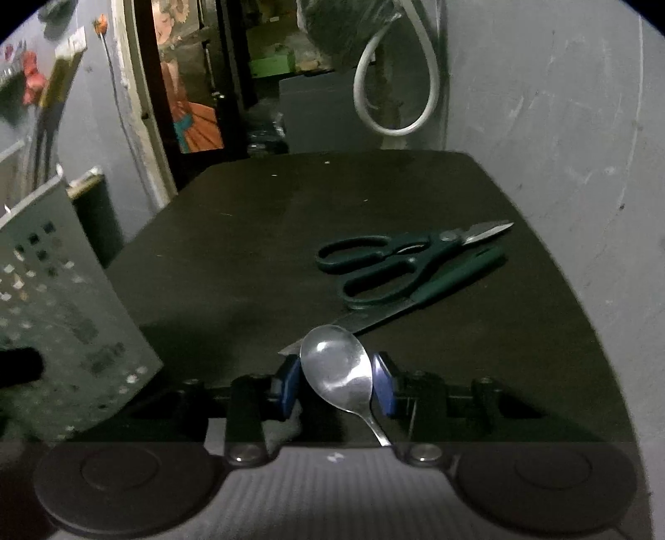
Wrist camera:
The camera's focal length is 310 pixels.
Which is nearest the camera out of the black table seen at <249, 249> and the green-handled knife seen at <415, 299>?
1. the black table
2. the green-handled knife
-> 2
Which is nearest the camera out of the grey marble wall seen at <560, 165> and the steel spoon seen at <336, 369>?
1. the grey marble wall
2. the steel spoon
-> 2
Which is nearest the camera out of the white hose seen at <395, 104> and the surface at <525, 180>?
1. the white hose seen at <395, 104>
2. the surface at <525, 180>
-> 2
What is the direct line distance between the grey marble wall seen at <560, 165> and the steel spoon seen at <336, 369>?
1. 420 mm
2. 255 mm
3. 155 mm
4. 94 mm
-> 2
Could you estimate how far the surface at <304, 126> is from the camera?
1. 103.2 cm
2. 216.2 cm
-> 1
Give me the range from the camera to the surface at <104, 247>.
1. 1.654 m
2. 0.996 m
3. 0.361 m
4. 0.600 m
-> 2
